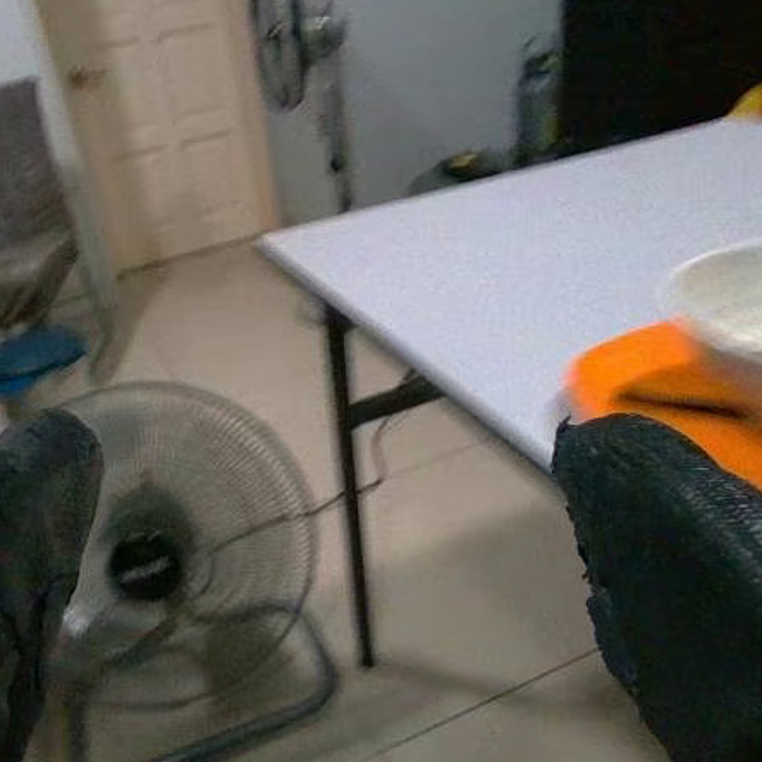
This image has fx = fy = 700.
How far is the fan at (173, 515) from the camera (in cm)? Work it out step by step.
True size ≈ 51.1 cm
Edge pixels: (156, 384), (206, 755)
Apparent size = √((206 − 156)² + (755 − 384)²) = 374 px
Depth = focal length × true size ÷ apparent size = 700 × 51.1 ÷ 374 = 95.6 cm
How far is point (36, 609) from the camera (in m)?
0.073
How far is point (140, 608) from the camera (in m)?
0.852
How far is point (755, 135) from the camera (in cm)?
86.1
